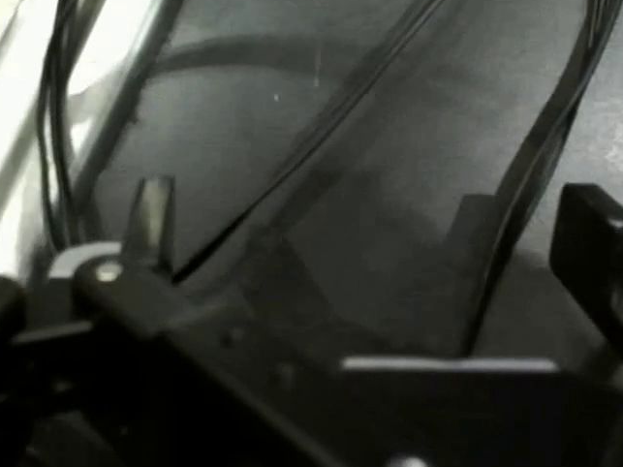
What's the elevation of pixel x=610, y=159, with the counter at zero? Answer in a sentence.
It's 0 mm up.
